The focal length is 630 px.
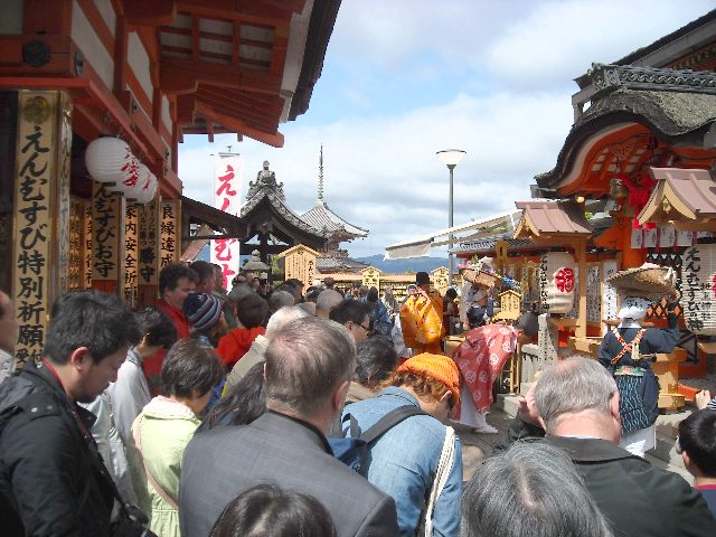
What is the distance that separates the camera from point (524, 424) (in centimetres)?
320

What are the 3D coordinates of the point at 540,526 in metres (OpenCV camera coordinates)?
(0.38, 0.54, 1.33)

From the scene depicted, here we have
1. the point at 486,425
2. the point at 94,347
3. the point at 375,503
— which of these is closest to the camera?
the point at 375,503

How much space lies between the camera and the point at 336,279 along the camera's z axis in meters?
25.4

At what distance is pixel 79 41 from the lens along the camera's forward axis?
15.4 ft

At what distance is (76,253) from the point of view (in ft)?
21.4

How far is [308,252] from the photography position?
1673 cm

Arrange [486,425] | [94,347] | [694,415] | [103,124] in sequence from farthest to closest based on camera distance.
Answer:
[486,425]
[103,124]
[694,415]
[94,347]

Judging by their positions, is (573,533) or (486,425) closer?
(573,533)

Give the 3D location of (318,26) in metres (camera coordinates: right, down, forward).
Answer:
(-0.41, -2.50, 6.54)

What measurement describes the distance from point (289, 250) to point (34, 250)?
12665 mm

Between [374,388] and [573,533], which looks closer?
[573,533]

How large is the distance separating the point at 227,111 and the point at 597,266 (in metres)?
6.62

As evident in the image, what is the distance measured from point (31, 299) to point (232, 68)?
5.31 metres

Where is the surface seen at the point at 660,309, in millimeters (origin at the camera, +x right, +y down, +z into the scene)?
(3832, 517, 8039)

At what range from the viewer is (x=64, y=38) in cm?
421

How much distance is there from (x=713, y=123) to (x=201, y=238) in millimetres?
7517

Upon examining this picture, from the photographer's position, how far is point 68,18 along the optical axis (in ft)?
14.0

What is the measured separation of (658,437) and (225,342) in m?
4.84

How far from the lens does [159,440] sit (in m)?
2.73

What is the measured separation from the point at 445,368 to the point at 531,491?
1.46m

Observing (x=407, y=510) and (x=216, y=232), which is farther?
(x=216, y=232)

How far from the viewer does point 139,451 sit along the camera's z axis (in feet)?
9.12
